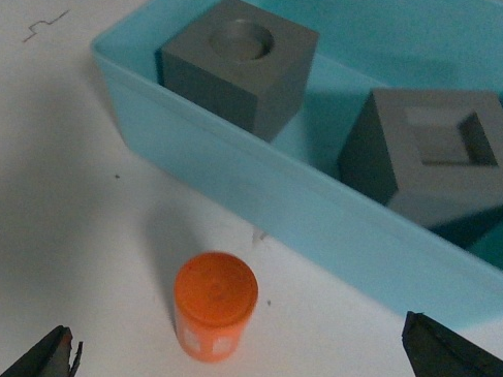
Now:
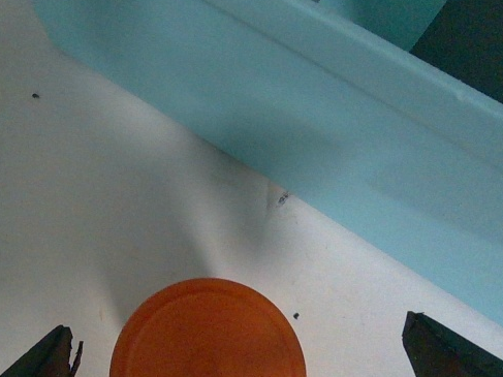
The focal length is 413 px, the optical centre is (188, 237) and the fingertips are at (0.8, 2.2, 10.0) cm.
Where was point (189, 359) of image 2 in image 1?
[209, 283]
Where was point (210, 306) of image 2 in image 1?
[219, 264]
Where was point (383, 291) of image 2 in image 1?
[326, 292]
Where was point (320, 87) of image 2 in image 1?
[271, 175]
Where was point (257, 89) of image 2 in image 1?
[243, 175]
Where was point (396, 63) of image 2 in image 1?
[303, 169]
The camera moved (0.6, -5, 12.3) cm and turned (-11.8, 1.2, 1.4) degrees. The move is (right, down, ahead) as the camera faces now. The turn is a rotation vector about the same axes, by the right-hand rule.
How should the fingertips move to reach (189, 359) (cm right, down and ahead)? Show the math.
In image 1: (209, 283)
Lens distortion: small
With the camera's turn undone = (209, 283) rotated by (11.8, -1.2, -1.4) degrees = (200, 197)
Disparity in y = 197 - 359 = -162 px
Pixels from centre = 197 - 237 = -40 px
Depth = (focal length * move down - pixels from centre * move ahead) / disparity = (413 * (-5) - (-40) * 12.3) / (-162) = (-2065 - (-492)) / (-162) = -1573 / (-162) = 9.7 cm
Right of the camera = (x - centre x) * depth / focal length = (189 - 188) * 9.7 / 413 = 0.0 cm
Down from the camera = (y - centre y) * depth / focal length = (359 - 237) * 9.7 / 413 = 2.9 cm
From the fingertips = (right, down, depth) - fingertips = (0.0, 2.9, 9.7) - (0.8, 2.2, 10.0) = (-0.8, 0.7, -0.3) cm
Between the fingers? yes
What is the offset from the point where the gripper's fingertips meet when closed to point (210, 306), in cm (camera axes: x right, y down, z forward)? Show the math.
In image 1: (219, 264)
Lens distortion: small
With the camera's turn undone = (219, 264) rotated by (11.8, -1.2, -1.4) degrees = (210, 178)
Disparity in y = 178 - 306 = -128 px
Pixels from centre = 178 - 237 = -59 px
Depth = (focal length * move down - pixels from centre * move ahead) / disparity = (413 * (-5) - (-59) * 12.3) / (-128) = (-2065 - (-725.7)) / (-128) = -1339.3 / (-128) = 10.5 cm
Right of the camera = (x - centre x) * depth / focal length = (210 - 188) * 10.5 / 413 = 0.6 cm
Down from the camera = (y - centre y) * depth / focal length = (306 - 237) * 10.5 / 413 = 1.8 cm
From the fingertips = (right, down, depth) - fingertips = (0.6, 1.8, 10.5) - (0.8, 2.2, 10.0) = (-0.2, -0.4, 0.5) cm
Between the fingers? maybe
